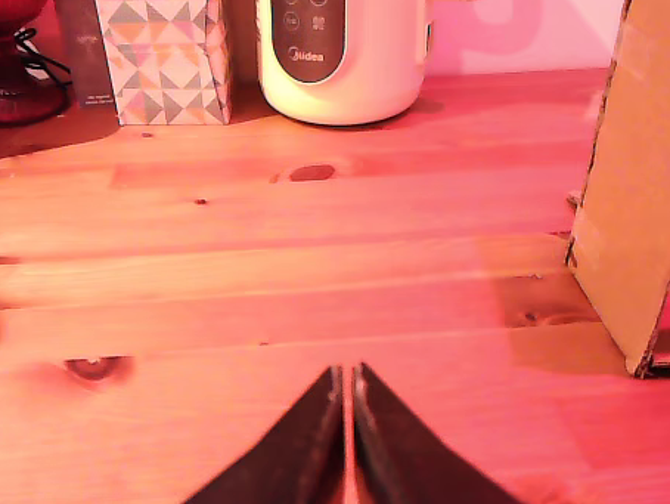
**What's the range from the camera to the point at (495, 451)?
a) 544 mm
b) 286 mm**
b)

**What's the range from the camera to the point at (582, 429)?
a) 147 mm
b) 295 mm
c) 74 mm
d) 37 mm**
b)

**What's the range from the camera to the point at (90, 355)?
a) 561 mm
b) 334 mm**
b)

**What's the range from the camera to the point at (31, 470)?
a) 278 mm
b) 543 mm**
a)

